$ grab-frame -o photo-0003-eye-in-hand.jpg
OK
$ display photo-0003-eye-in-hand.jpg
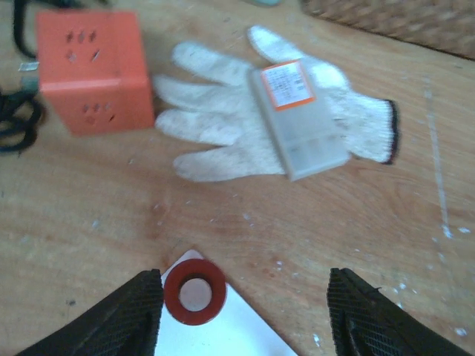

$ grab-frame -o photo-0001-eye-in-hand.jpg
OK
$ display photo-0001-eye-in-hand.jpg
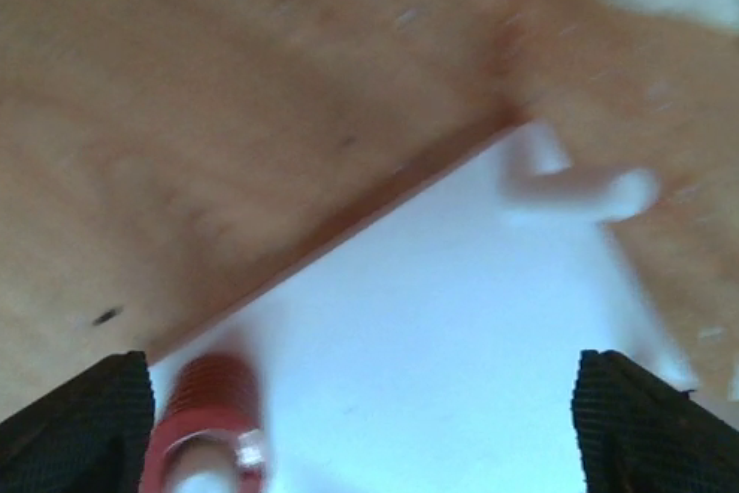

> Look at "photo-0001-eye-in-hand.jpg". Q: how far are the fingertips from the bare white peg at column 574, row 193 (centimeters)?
9
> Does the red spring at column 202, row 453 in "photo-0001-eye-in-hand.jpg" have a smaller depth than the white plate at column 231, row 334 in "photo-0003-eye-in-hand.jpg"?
Yes.
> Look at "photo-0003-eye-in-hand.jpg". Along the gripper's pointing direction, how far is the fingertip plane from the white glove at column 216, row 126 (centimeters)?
15
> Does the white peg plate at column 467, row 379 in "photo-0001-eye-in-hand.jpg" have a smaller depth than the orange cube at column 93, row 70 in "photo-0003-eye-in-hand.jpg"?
No.
